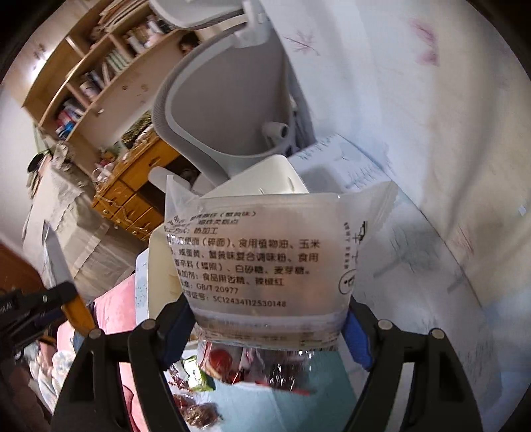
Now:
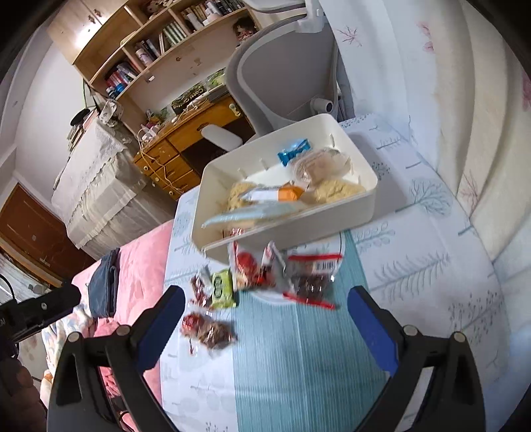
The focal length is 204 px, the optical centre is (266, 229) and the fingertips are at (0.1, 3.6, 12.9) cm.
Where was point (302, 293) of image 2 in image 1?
[275, 382]
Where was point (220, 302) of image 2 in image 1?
[197, 387]
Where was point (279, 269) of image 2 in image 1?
[256, 367]
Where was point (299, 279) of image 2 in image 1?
[270, 369]
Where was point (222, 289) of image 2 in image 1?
[197, 377]
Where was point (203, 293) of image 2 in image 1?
[179, 378]
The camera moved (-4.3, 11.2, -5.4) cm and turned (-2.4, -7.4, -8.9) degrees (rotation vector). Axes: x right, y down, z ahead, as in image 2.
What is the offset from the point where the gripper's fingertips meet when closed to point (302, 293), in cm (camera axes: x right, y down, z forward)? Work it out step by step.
In image 1: (275, 382)
Lens distortion: too large to triangulate
Depth ≈ 27.9 cm
Right of the camera ≈ 5.2 cm
Down from the camera ≈ 9.2 cm
Offset = (right, down, depth) - fingertips = (5.2, 9.2, 27.9) - (0.1, 3.6, 12.9) = (5.1, 5.6, 15.0) cm
Between the fingers? no
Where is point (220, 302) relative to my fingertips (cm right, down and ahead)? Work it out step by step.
In image 1: (197, 387)
Lens distortion: too large to triangulate
Depth ≈ 33.3 cm
Right of the camera ≈ -7.9 cm
Down from the camera ≈ 12.8 cm
Offset = (right, down, depth) - fingertips = (-7.9, 12.8, 33.3) - (0.1, 3.6, 12.9) = (-8.0, 9.2, 20.4) cm
Between the fingers? no
